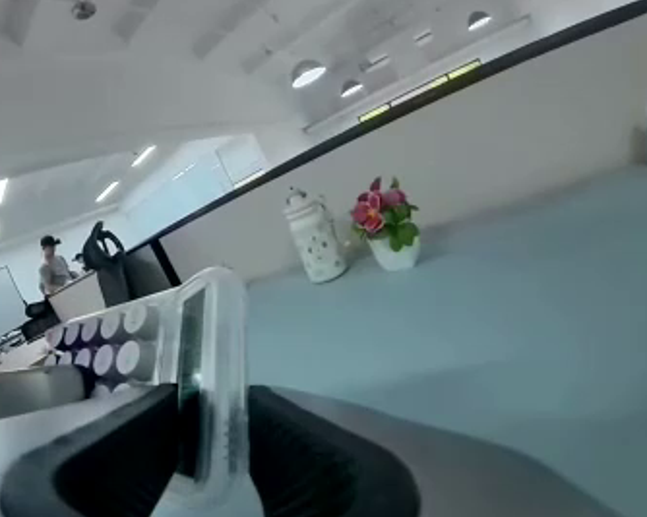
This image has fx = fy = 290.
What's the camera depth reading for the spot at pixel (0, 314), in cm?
227 cm.
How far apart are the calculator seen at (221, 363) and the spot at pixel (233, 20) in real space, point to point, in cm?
approx 467 cm
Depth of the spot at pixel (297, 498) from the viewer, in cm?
It's about 8 cm away.
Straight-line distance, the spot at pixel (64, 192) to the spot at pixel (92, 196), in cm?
Roughly 58 cm.
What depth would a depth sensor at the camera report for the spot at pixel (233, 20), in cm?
319 cm, roughly.
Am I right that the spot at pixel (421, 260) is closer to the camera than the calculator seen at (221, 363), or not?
No.
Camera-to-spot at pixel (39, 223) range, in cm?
The depth is 371 cm.
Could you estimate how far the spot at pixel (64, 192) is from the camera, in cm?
Around 375 cm.
